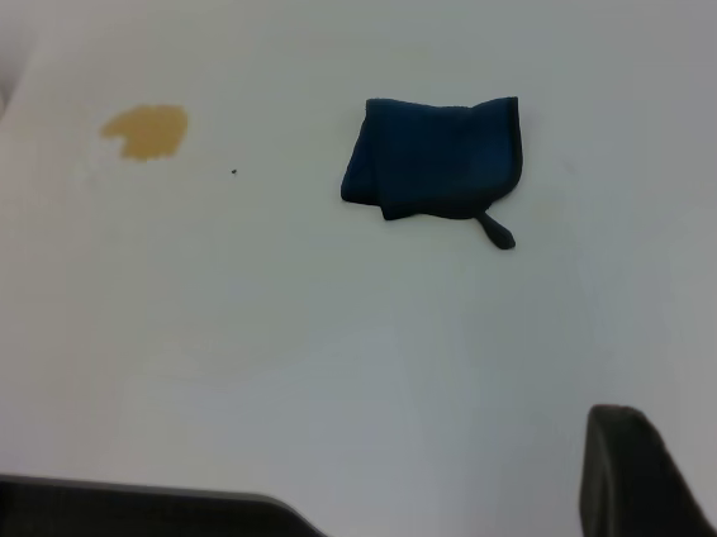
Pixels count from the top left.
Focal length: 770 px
will need to grip the tea stain, how wide is it
A: 24.0 cm
B: 44.3 cm
C: 13.0 cm
D: 7.1 cm
D
Not the pixel distance, the real one: how far is the tea stain @ (145, 131) from the blue rag @ (435, 156)?
A: 12.9 cm
B: 24.4 cm
B
